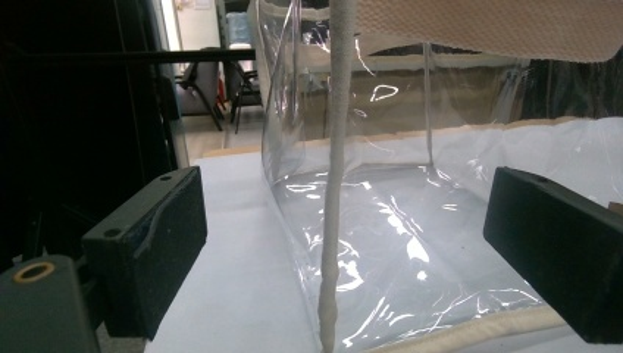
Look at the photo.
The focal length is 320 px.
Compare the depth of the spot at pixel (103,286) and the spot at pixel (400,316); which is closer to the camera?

the spot at pixel (103,286)

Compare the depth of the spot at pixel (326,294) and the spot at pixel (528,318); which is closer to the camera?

the spot at pixel (326,294)

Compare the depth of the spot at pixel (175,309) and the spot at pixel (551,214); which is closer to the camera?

the spot at pixel (551,214)

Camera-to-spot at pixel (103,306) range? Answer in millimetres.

63 millimetres

